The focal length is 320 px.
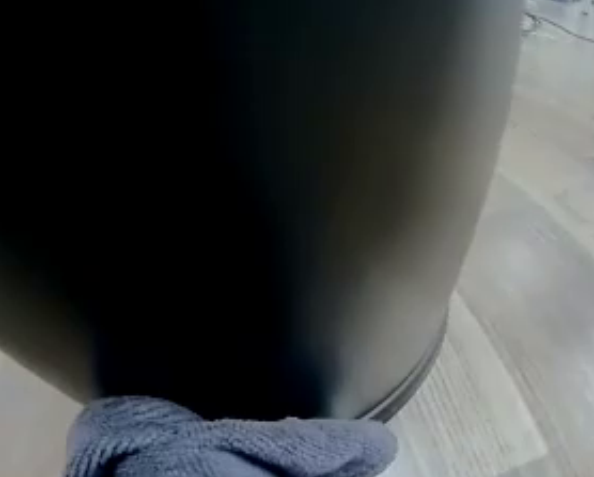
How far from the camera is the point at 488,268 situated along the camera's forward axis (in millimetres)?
175

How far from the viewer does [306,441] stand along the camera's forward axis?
8.0cm

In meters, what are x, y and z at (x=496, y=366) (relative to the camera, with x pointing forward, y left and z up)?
(0.131, -0.092, -0.052)

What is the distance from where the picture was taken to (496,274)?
0.561ft

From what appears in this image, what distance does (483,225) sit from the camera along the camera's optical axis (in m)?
0.202

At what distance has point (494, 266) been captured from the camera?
17.6cm

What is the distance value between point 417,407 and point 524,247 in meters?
0.127

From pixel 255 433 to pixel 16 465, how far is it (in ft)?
0.549

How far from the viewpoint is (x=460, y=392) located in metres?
0.123

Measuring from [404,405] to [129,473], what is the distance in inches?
4.26

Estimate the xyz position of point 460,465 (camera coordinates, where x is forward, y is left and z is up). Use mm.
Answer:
(101, -67, -81)

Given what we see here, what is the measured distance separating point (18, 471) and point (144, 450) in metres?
0.145

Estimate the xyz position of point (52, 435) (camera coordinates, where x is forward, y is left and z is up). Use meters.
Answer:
(0.124, 0.135, -0.103)

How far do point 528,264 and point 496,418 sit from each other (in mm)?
98

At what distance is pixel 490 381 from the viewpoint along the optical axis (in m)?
0.125

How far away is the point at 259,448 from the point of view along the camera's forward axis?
0.070 m

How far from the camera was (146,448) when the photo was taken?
60mm
